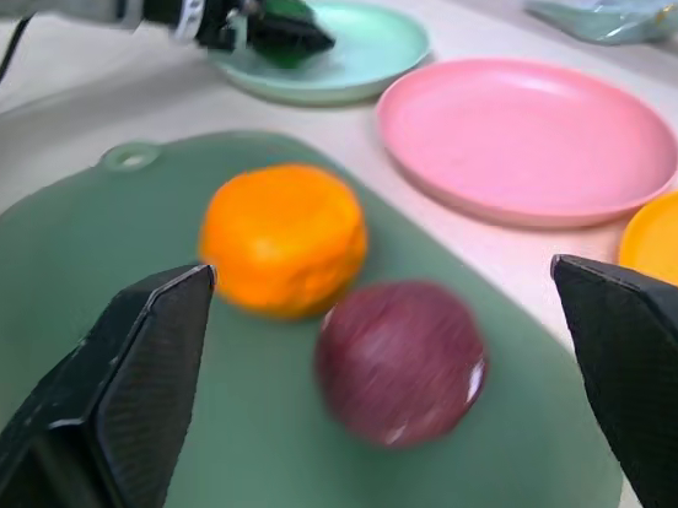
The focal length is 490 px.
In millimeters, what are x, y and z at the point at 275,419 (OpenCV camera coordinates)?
(-25, 66, 194)

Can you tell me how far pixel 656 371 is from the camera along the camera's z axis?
6.9 cm

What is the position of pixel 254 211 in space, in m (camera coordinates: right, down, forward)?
(-0.034, -0.017, 0.197)

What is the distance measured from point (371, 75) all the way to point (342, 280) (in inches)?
10.78

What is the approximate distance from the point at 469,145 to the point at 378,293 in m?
0.207

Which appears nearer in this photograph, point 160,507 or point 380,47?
point 160,507

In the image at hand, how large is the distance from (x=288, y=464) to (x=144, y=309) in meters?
0.132

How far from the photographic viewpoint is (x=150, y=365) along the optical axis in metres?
0.067

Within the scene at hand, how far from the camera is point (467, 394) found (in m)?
0.162

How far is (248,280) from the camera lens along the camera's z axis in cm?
18.8

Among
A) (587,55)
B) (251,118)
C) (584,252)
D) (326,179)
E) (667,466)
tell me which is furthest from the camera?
(587,55)

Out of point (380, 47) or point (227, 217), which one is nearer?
point (227, 217)

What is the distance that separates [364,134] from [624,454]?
0.995ft

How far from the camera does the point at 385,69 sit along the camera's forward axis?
42.5cm

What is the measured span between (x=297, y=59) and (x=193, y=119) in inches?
4.00

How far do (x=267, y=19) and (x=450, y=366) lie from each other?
12.12 inches

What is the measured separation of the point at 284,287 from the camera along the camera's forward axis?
0.189m

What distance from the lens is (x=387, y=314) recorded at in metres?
0.163

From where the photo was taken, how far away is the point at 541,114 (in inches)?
14.52

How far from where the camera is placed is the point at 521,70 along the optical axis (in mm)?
394

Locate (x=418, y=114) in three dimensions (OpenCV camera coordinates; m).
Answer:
(0.060, -0.106, 0.366)

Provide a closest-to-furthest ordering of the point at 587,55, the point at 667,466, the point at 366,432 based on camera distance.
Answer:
the point at 667,466 → the point at 366,432 → the point at 587,55

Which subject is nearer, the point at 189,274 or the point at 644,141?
the point at 189,274
